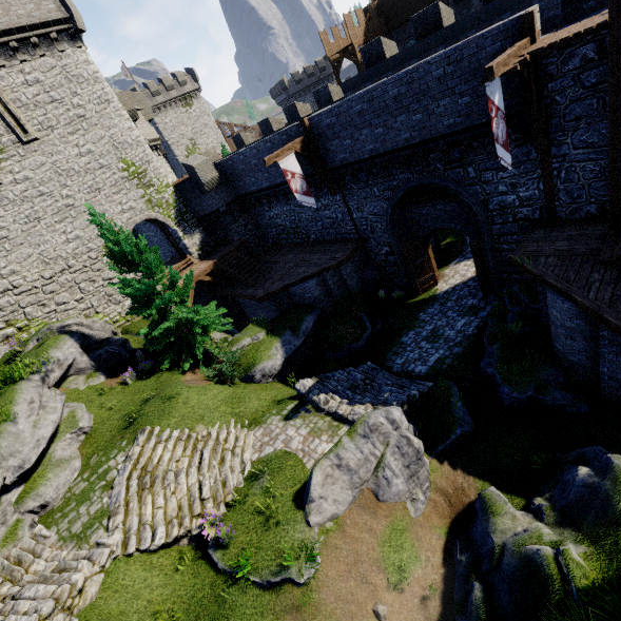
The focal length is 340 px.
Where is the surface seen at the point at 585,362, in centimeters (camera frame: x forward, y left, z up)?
(1066, -891, -166)

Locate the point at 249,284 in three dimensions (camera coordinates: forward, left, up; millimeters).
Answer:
(22087, 3951, 1741)

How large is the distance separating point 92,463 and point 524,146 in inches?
753

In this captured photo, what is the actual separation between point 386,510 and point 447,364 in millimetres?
6899

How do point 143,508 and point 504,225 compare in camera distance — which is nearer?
point 143,508

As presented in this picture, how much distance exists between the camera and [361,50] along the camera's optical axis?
1706 centimetres

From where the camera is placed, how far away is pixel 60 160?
18.9 metres

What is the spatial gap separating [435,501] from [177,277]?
13035mm

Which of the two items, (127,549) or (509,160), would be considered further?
(509,160)

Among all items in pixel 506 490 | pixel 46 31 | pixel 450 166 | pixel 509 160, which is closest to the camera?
pixel 506 490

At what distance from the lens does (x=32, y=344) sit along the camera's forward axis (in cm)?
1581

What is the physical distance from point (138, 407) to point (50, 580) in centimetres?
591

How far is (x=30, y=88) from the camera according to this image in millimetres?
17840

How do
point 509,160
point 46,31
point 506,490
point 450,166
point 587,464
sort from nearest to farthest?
point 587,464
point 506,490
point 509,160
point 450,166
point 46,31

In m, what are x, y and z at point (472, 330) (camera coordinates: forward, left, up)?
(15.42, -7.54, -0.91)

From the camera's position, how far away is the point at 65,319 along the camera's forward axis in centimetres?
1642

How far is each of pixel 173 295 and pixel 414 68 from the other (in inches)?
523

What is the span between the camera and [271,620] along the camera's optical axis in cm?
766

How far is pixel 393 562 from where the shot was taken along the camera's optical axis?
8.66 m

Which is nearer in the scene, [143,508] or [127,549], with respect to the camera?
[127,549]

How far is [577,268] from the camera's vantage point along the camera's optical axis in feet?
34.2

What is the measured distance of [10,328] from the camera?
17.6 meters

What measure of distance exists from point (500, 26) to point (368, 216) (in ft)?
32.0
